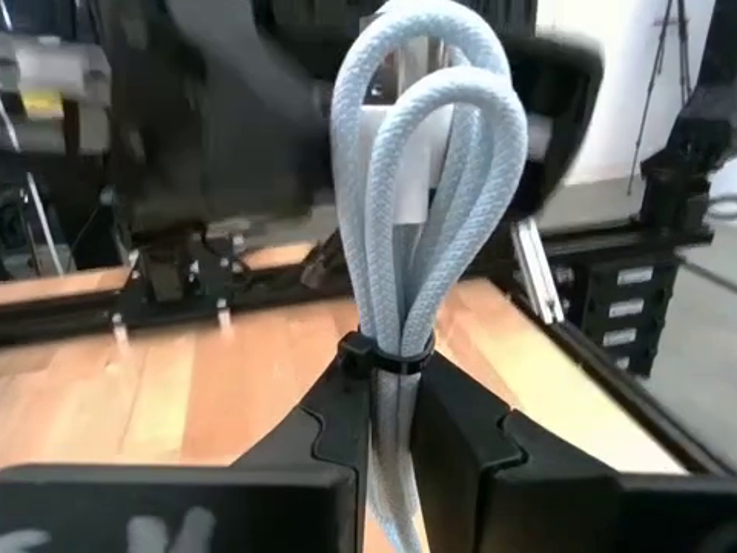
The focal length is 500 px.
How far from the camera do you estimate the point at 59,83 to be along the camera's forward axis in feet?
0.394

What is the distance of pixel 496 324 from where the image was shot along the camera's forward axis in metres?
0.502

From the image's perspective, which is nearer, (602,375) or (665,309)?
(602,375)

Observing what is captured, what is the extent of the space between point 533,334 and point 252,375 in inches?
10.50

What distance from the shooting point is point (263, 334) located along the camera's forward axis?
1.636ft

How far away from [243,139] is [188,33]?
0.033 m

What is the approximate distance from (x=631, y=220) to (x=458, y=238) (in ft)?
2.171

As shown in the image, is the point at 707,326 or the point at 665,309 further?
the point at 707,326

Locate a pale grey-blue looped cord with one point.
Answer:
(423,183)

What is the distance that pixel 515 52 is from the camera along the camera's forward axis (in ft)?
0.476

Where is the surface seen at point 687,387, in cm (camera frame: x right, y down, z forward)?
(101.5, 35.7, 166.4)

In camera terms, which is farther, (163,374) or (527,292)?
(527,292)

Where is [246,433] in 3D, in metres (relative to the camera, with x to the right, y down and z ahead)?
(-0.093, 0.120, 0.371)

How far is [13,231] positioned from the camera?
2.191 meters

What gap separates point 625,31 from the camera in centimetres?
315.7

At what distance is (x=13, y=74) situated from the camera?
11.7 cm

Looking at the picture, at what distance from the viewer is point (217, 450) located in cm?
35.5

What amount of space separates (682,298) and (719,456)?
7.063ft
